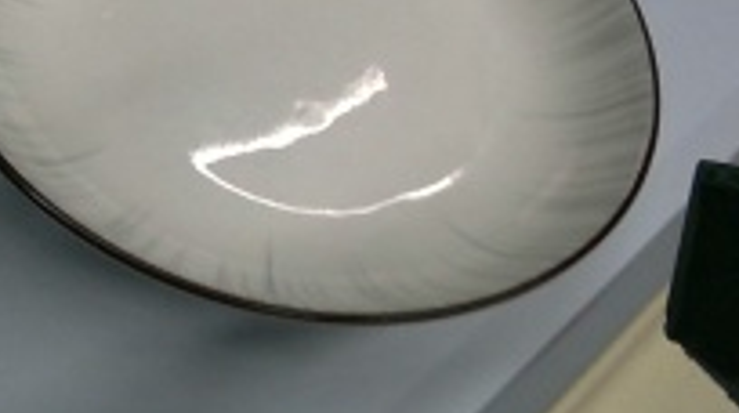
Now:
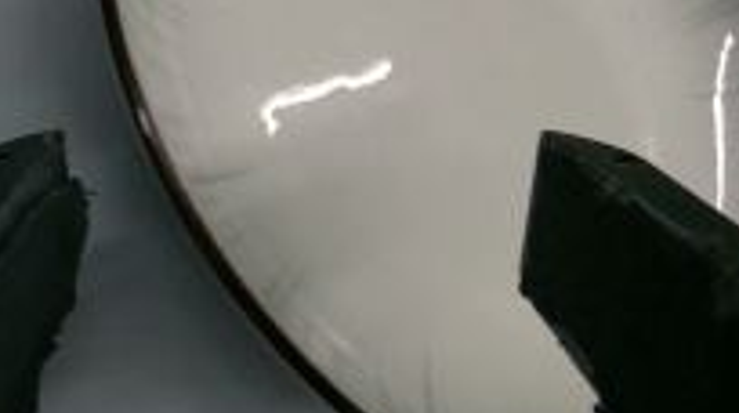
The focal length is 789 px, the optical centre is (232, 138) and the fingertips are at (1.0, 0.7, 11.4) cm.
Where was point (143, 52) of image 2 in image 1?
out of view
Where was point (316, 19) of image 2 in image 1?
[142, 28]
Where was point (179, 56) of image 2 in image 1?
[12, 84]
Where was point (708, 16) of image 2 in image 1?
out of view
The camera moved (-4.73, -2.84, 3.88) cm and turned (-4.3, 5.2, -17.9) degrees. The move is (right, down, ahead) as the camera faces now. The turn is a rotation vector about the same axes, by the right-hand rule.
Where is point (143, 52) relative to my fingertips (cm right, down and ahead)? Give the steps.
In image 1: out of view, so can't triangulate
Depth ≈ 13.9 cm
Right of the camera = (x − centre x) × depth / focal length = (143 − 232) × 13.9 / 789 = -1.6 cm
Down from the camera = (y − centre y) × depth / focal length = (52 − 138) × 13.9 / 789 = -1.5 cm
Offset = (right, down, depth) − fingertips = (-1.6, -1.5, 13.9) − (1.0, 0.7, 11.4) = (-2.6, -2.2, 2.5) cm
Between the fingers? no
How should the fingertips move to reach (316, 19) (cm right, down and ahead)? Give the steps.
In image 1: (142, 28)
Lens distortion: small
Corrected for the turn = (142, 28) rotated by (4.3, -5.2, 17.9) degrees = (117, -68)
Disparity in x = 117 − 316 = -199 px
Pixels from centre = 117 − 232 = -115 px
Depth = (focal length × move right − pixels from centre × move ahead) / disparity = (789 × (-4.73) − (-115) × 3.88) / (-199) = (-3731.97 − (-446.2)) / (-199) = -3285.77 / (-199) = 16.5 cm
Right of the camera = (x − centre x) × depth / focal length = (316 − 232) × 16.5 / 789 = 1.8 cm
Down from the camera = (y − centre y) × depth / focal length = (19 − 138) × 16.5 / 789 = -2.5 cm
Offset = (right, down, depth) − fingertips = (1.8, -2.5, 16.5) − (1.0, 0.7, 11.4) = (0.8, -3.2, 5.1) cm
Between the fingers? no
